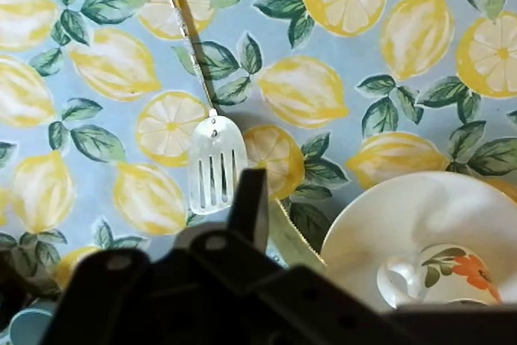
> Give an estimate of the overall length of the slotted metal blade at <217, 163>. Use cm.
Roughly 9.1 centimeters.
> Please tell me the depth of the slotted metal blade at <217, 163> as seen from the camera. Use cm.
Roughly 51.4 centimeters from the viewpoint.
